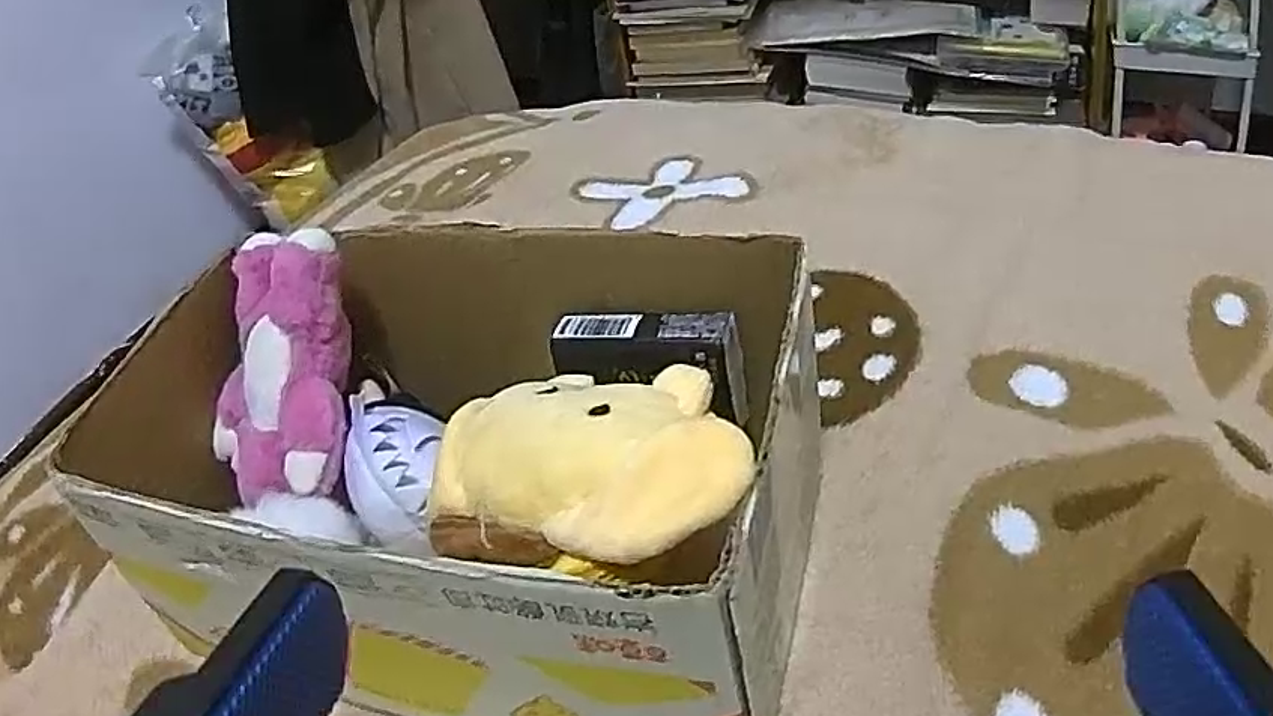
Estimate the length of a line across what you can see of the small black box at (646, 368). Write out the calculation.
True span ~ 6.7 cm
Edges: (553, 368), (744, 368)
Apparent span = 744 - 553 = 191 px
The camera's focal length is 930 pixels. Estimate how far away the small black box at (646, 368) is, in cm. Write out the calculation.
Distance = focal length * true span / apparent span = 930 * 6.7 / 191 = 32.6 cm
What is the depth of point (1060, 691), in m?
0.275
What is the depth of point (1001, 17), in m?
1.201
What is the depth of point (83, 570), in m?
0.358
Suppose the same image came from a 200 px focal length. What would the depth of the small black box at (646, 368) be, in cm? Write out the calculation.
Distance = focal length * true span / apparent span = 200 * 6.7 / 191 = 7.0 cm
